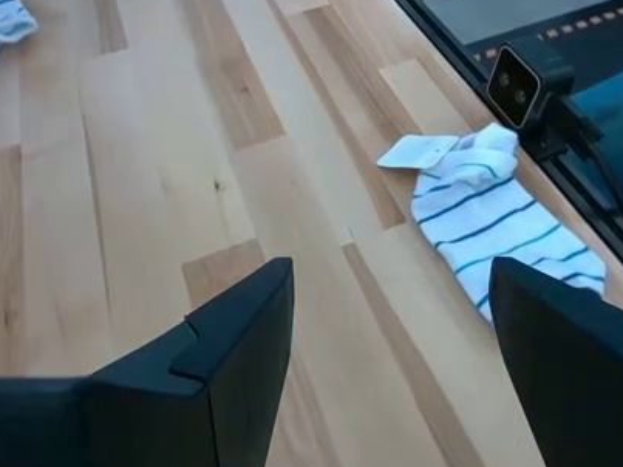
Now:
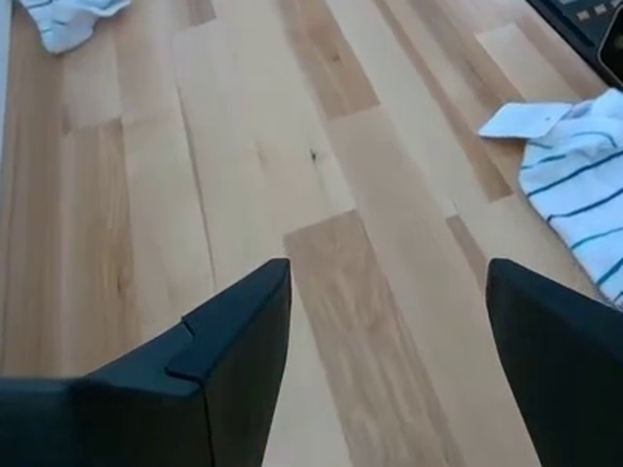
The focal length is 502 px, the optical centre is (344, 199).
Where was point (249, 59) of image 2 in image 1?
[158, 88]
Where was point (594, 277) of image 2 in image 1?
[475, 300]
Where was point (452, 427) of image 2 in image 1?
[338, 451]
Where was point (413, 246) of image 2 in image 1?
[309, 273]
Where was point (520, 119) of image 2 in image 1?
[413, 151]
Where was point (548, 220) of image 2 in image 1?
[436, 246]
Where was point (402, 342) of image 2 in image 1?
[294, 368]
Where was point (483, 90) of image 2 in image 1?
[383, 122]
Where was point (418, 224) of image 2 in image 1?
[315, 252]
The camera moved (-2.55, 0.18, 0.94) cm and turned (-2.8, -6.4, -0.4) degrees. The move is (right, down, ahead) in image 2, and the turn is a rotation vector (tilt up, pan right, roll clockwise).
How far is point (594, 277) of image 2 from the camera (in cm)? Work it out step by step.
Same point in image 1: (475, 300)
Lens distortion: small
Without the rotation = (475, 300) rotated by (2.8, 6.4, 0.4) degrees = (535, 279)
Parallax in x = 535 - 594 = -59 px
Pixels from centre = 535 - 344 = 191 px
Depth = (focal length * move right - pixels from centre * move ahead) / parallax = (502 * (-2.55) - 191 * 0.94) / (-59) = (-1280.1 - 179.54) / (-59) = -1459.64 / (-59) = 24.7 cm
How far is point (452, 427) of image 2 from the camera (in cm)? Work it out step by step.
Same point in image 1: (338, 451)
Lens distortion: small
Without the rotation = (338, 451) rotated by (2.8, 6.4, 0.4) degrees = (392, 422)
Parallax in x = 392 - 452 = -60 px
Pixels from centre = 392 - 344 = 48 px
Depth = (focal length * move right - pixels from centre * move ahead) / parallax = (502 * (-2.55) - 48 * 0.94) / (-60) = (-1280.1 - 45.12) / (-60) = -1325.22 / (-60) = 22.1 cm
